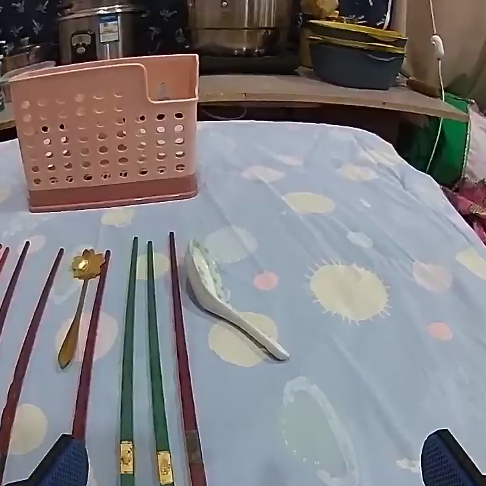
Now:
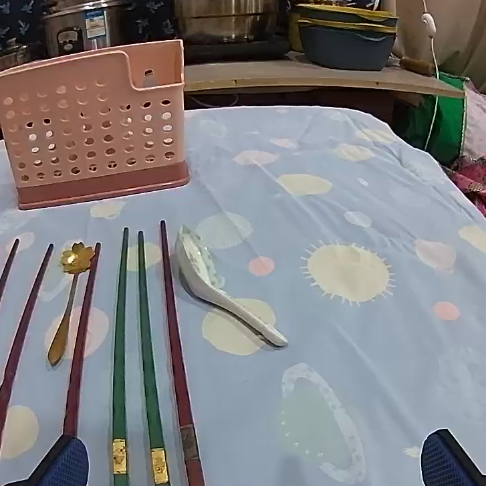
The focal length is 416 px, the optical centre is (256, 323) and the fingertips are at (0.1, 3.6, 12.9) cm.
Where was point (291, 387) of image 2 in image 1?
[292, 398]
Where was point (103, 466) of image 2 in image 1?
[111, 466]
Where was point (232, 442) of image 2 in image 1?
[235, 448]
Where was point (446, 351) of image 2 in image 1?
[438, 369]
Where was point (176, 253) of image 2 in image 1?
[185, 265]
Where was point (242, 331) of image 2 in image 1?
[246, 343]
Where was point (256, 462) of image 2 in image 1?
[257, 467]
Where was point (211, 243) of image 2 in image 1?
[219, 257]
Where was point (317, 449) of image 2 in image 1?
[314, 457]
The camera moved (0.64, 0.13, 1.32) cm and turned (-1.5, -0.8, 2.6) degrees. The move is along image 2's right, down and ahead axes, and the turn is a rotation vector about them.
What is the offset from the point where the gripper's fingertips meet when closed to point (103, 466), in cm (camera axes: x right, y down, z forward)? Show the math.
Same point in image 1: (111, 466)
Lens distortion: large, but it mostly cancels out here
Corrected for the turn = (111, 466) rotated by (1.5, 0.8, -2.6) degrees = (125, 459)
Disparity in x = 125 − 103 = 22 px
Pixels from centre = 125 − 256 = -131 px
Depth = (focal length × move right − pixels from centre × move ahead) / disparity = (416 × 0.64 − (-131) × 1.32) / 22 = (266.24 − (-172.92)) / 22 = 439.16 / 22 = 20.0 cm
Right of the camera ≈ -8.0 cm
Down from the camera ≈ 7.6 cm
From the fingertips = (right, down, depth) − fingertips = (-8.0, 7.6, 20.0) − (0.1, 3.6, 12.9) = (-8.1, 4.0, 7.1) cm
If I closed now, would that point be between the fingertips? no
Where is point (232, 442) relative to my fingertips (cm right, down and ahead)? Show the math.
Same point in image 1: (235, 448)
Lens distortion: small
Corrected for the turn = (235, 448) rotated by (1.5, 0.8, -2.6) degrees = (246, 437)
Disparity in x = 246 − 232 = 14 px
Pixels from centre = 246 − 256 = -10 px
Depth = (focal length × move right − pixels from centre × move ahead) / disparity = (416 × 0.64 − (-10) × 1.32) / 14 = (266.24 − (-13.2)) / 14 = 279.44 / 14 = 20.0 cm
Right of the camera ≈ -1.1 cm
Down from the camera ≈ 5.9 cm
From the fingertips = (right, down, depth) − fingertips = (-1.1, 5.9, 20.0) − (0.1, 3.6, 12.9) = (-1.2, 2.3, 7.1) cm
If I closed now, would that point be between the fingertips? no
